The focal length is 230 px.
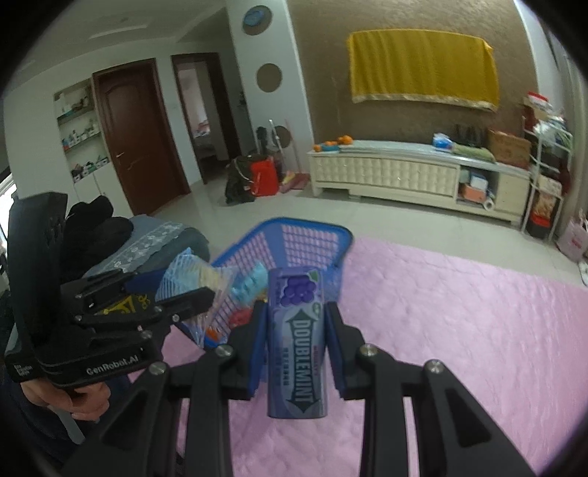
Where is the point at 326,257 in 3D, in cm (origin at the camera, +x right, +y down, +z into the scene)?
(5.7, 3.3, 39.2)

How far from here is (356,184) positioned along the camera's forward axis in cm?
161.5

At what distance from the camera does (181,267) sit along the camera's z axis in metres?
0.17

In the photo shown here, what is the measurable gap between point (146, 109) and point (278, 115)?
5.497ft

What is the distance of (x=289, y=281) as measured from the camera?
4.87 inches

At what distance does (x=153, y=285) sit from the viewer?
17.5 cm

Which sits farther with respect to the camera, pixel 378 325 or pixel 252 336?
pixel 378 325

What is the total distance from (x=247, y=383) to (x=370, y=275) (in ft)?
1.33

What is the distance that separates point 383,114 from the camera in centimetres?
148.8

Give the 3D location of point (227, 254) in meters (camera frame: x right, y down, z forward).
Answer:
(-0.111, 0.026, 0.364)

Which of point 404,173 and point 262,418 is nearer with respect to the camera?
point 262,418

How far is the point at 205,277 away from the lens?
174mm

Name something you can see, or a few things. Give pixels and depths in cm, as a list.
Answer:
- upright purple Doublemint gum canister (297, 342): 10.4 cm
- pink-covered counter (460, 313): 30.3 cm

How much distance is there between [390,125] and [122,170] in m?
2.71

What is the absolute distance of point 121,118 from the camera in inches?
68.13

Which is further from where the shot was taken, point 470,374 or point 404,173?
point 404,173

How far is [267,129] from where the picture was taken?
80.04 inches

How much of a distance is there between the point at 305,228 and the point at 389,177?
4.264 feet
